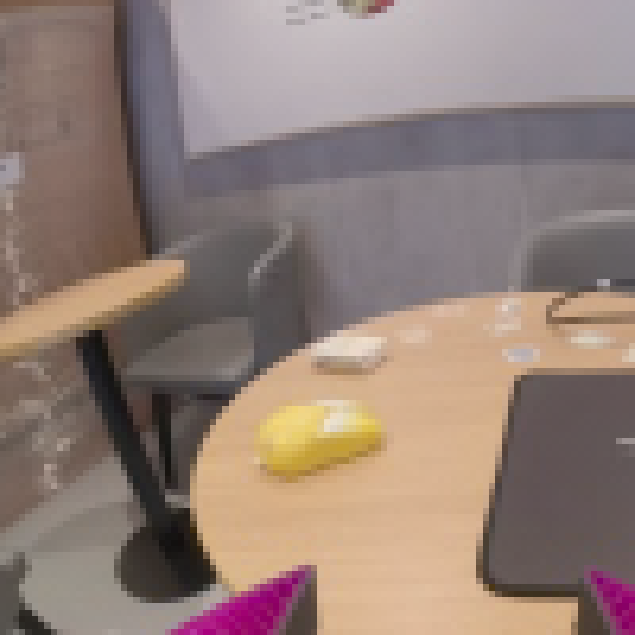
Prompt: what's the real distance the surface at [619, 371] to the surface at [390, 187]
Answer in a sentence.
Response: From the surface at [619, 371] to the surface at [390, 187] it is 131 centimeters.

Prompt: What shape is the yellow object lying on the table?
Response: It is a rounded, elongated shape, a bit like an oval.

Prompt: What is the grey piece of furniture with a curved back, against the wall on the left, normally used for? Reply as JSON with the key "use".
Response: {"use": "sitting on"}

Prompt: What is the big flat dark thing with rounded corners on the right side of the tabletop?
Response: It looks like a closed laptop.

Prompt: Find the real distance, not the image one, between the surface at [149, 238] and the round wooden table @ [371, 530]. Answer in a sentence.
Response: The surface at [149, 238] and the round wooden table @ [371, 530] sit about 219 centimeters from each other.

